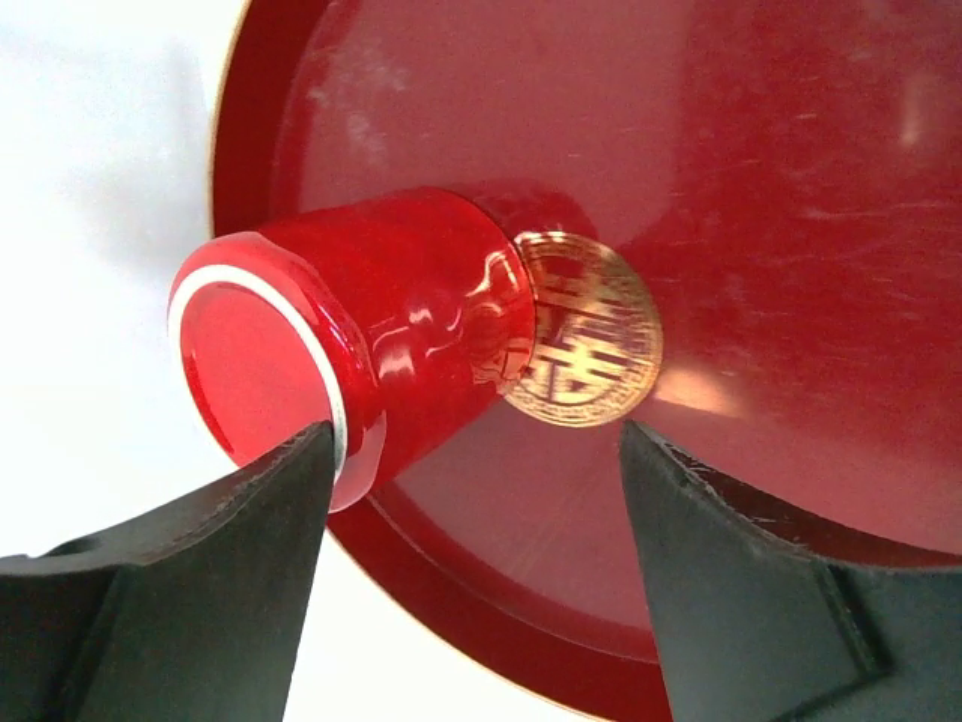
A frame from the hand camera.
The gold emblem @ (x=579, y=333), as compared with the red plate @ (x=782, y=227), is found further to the left in the image.
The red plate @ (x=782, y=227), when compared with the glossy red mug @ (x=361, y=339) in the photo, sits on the right.
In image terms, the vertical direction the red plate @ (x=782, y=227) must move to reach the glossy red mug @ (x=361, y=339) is down.
